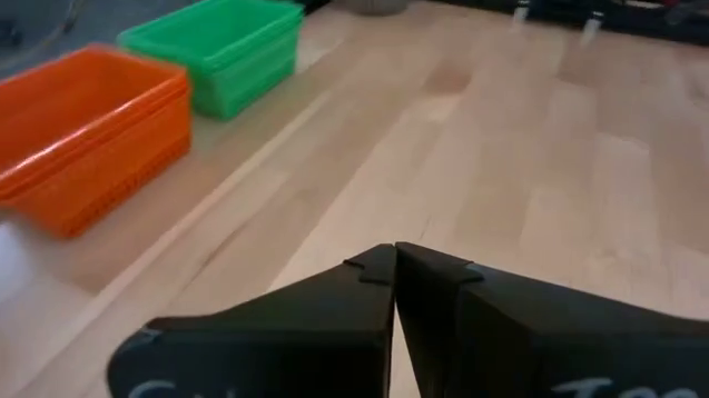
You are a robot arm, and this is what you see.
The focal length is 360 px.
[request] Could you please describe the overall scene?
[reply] The scene shows a light wooden surface viewed from just behind a black gripper. An orange basket and a green basket stand on the left, while the centre of the surface is largely clear. Some dark items are partly visible along the far edge.
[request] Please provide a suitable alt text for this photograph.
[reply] A black gripper points across a light wooden surface, with an orange basket and a green basket to the left.
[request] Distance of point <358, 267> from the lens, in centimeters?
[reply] About 7.8 centimeters
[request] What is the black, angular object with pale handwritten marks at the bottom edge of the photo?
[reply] It appears to be the gripper of the device carrying the camera, with its two fingers meeting at the tips.
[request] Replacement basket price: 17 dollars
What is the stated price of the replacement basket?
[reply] The stated price of the replacement basket is 17 dollars.
